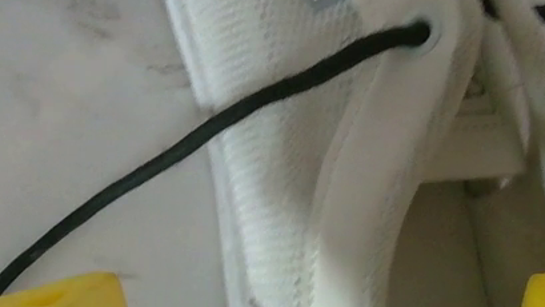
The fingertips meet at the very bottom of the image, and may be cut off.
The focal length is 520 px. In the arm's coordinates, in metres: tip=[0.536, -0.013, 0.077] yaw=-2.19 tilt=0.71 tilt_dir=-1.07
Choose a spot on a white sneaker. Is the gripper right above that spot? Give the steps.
White sneaker: at (333, 167)
Going straight down, the gripper lands at: (323, 300)
Gap right in the image: about 0.003 m
Gap up in the image: about 0.024 m
Image right, in the arm's axes = (cos(yaw), sin(yaw)) = (cos(-2.19), sin(-2.19)) = (-0.580, -0.814)
Image up, in the arm's axes = (-sin(yaw), cos(yaw)) = (0.814, -0.580)
Move = gap right * image right + gap up * image up = 0.003 * (-0.580, -0.814) + 0.024 * (0.814, -0.580) = (0.018, -0.016) m
Goal = tip + move = (0.536, -0.013) + (0.018, -0.016) = (0.554, -0.029) m
Distance to move = sqrt(0.018^2 + (-0.016)^2) = 0.024 m
Lined up (within 0.02 m)? 0.024 >= 0.02, so no
